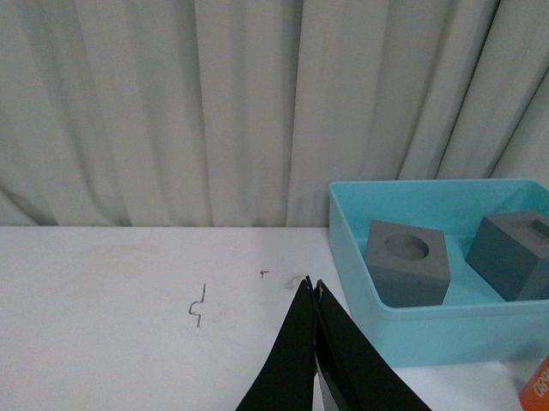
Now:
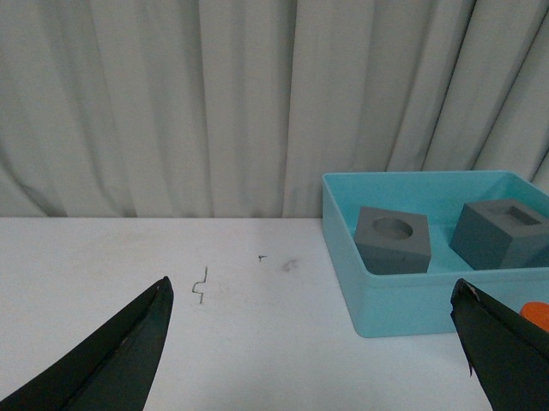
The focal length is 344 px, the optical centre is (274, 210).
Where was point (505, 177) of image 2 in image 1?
[527, 185]
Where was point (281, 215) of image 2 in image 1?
[285, 224]
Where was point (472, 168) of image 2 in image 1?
[491, 174]
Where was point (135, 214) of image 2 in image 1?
[130, 223]
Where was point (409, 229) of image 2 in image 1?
[425, 248]
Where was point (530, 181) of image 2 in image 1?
out of view
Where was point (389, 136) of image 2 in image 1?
[402, 142]
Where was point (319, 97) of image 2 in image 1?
[327, 100]
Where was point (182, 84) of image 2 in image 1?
[177, 86]
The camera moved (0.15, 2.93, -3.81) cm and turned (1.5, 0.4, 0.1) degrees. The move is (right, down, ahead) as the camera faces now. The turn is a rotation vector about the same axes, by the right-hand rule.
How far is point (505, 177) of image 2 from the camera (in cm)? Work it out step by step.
Match in image 1: (527, 185)
Lens distortion: small
Without the rotation = (527, 185) rotated by (-1.5, -0.4, -0.1) degrees = (523, 194)
Shift in x = 523 − 505 = 18 px
Pixels from centre = 523 − 274 = 249 px
Depth = (focal length × move right − pixels from centre × move ahead) / shift = (344 × 0.15 − 249 × (-3.81)) / 18 = (51.6 − (-948.69)) / 18 = 1000.29 / 18 = 55.6 cm
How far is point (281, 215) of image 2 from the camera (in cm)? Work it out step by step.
Match in image 1: (285, 224)
Lens distortion: small
Without the rotation = (285, 224) rotated by (-1.5, -0.4, -0.1) degrees = (283, 233)
Shift in y = 233 − 215 = 18 px
Pixels from centre = 233 − 210 = 23 px
Depth = (focal length × move down − pixels from centre × move ahead) / shift = (344 × 2.93 − 23 × (-3.81)) / 18 = (1007.92 − (-87.63)) / 18 = 1095.55 / 18 = 60.9 cm
